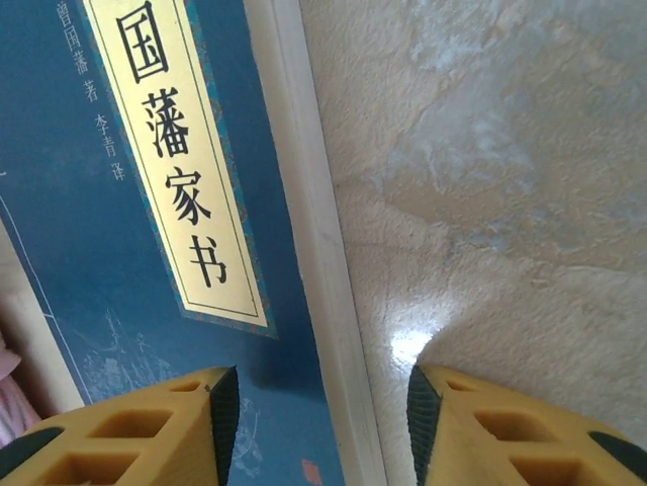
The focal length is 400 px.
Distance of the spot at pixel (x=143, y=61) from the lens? 7.9 cm
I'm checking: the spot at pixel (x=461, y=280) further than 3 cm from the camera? yes
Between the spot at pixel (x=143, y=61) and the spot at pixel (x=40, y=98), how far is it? 4.3 cm
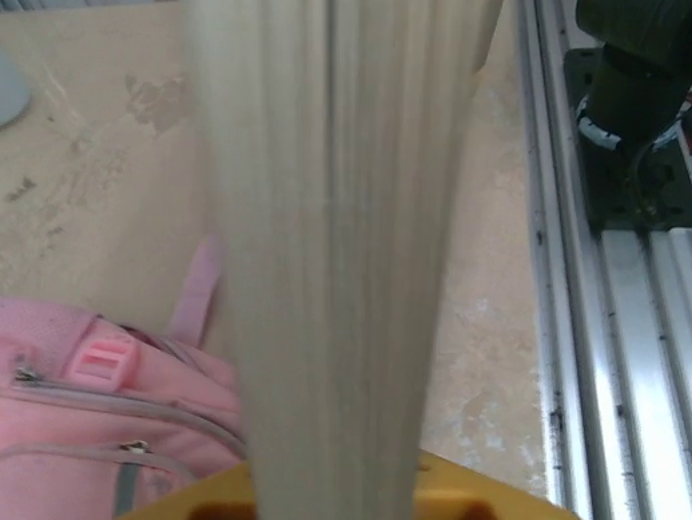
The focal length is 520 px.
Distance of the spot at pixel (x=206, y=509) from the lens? 6.8 cm
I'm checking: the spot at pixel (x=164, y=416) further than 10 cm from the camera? yes
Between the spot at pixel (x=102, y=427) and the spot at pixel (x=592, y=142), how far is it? 38.4 cm
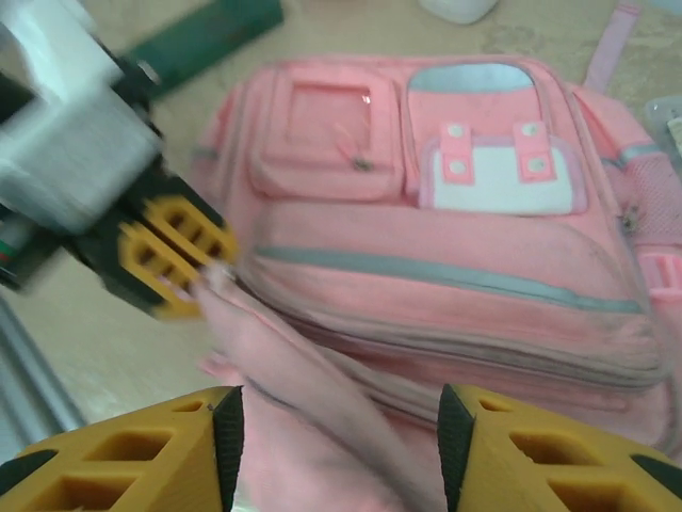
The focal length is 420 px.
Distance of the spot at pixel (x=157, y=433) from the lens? 7.2 cm
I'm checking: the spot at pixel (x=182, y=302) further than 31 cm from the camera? no
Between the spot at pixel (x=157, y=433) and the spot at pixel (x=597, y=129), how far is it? 40.4 cm
